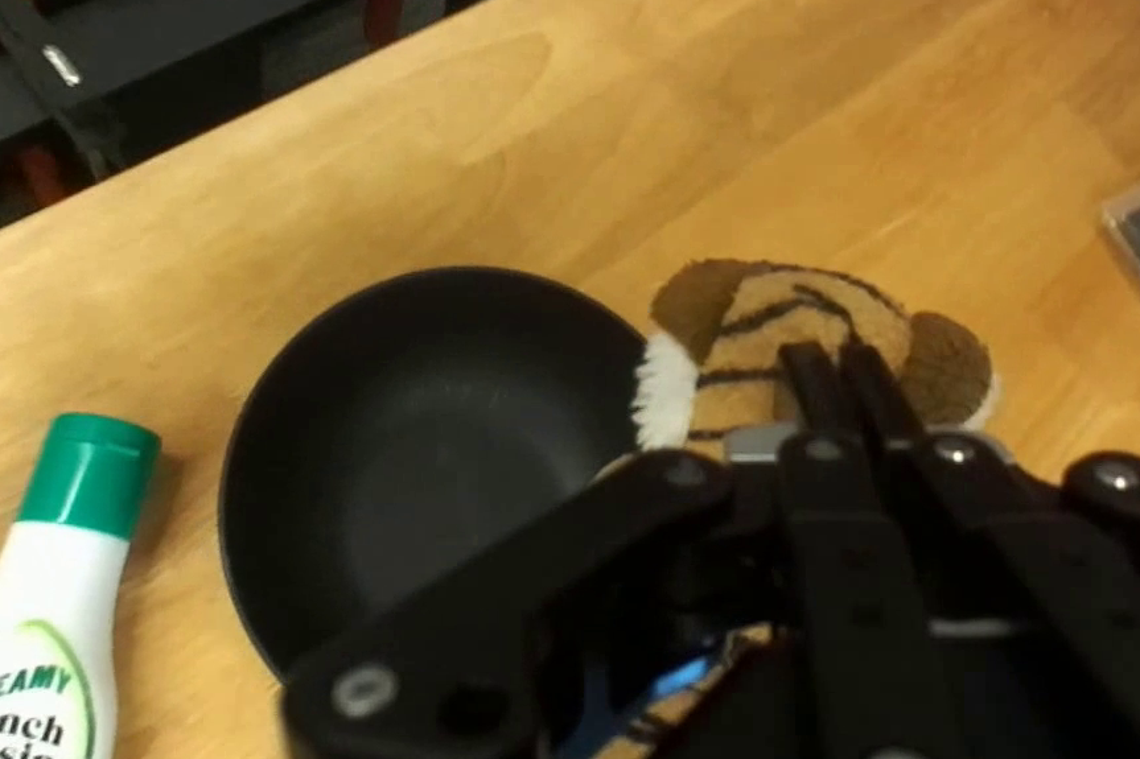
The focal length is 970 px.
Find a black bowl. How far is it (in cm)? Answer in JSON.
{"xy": [432, 419], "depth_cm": 39.3}
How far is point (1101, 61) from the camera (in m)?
0.648
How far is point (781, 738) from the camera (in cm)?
8.1
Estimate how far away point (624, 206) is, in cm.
47.3
